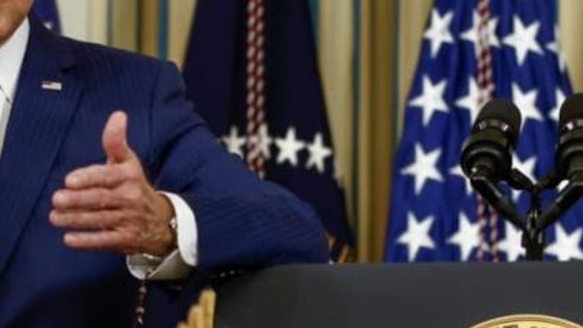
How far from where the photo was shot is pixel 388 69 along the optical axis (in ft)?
36.8

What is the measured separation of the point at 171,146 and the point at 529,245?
0.64 m

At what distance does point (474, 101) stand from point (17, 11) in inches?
200

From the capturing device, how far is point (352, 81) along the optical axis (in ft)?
36.8

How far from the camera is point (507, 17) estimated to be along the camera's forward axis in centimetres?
1029

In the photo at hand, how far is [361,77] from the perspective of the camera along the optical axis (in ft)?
36.7

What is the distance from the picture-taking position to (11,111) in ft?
17.1

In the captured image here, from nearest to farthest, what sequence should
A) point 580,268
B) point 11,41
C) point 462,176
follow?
1. point 580,268
2. point 11,41
3. point 462,176

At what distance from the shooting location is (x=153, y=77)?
5.53m

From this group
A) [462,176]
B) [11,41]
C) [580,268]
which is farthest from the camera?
[462,176]

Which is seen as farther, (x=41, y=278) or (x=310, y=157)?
(x=310, y=157)

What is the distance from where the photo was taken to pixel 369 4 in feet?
36.9

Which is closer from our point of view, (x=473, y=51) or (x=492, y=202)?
(x=492, y=202)

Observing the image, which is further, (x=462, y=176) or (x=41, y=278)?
(x=462, y=176)

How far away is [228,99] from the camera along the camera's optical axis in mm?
10601

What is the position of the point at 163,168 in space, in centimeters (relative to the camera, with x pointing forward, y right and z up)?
(542, -18, -1)

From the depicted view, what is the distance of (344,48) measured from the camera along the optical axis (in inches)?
439

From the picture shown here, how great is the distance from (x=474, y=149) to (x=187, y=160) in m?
0.45

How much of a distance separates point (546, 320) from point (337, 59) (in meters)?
6.74

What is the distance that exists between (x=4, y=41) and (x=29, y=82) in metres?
0.10

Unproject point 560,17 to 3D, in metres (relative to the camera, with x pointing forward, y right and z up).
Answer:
(10.86, 0.75, 0.41)

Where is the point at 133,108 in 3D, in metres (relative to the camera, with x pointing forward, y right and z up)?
(5.41, -0.22, 0.08)

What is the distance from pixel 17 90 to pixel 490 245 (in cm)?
499
